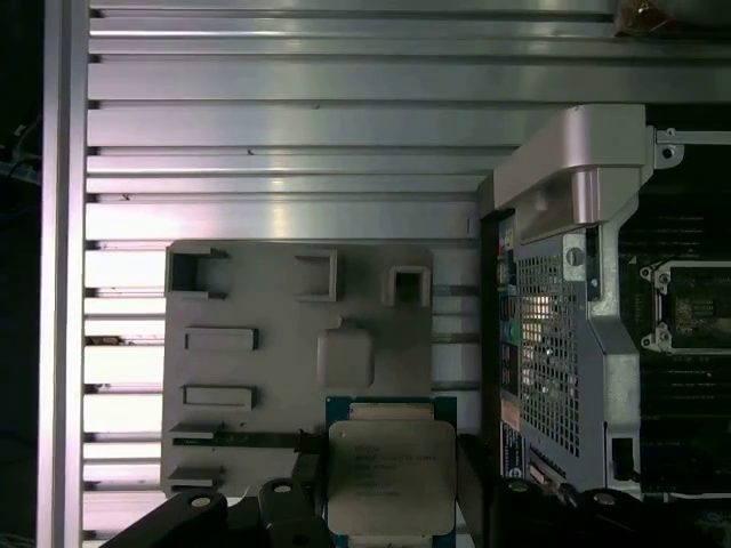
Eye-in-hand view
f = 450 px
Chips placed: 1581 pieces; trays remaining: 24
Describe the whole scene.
A ribbed aluminium surface fills much of the view, with bright glare on its left side. A grey plate with raised holders lies on it, and a metal computer chassis with a perforated panel and a dark circuit board is on the right. Black gripper fingers reach in from the bottom around a processor.
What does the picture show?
A gripper holds a computer processor above a slotted metal surface, next to a grey fixture and an open computer chassis.
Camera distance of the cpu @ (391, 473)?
15.1 cm.
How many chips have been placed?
1581 pieces
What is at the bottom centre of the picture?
It is a CPU with a silver metal lid and a blue-green edge.
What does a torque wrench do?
It tightens a fastener to a chosen torque.
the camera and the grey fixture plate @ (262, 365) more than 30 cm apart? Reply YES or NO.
YES.
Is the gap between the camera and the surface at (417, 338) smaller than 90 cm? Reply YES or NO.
YES.
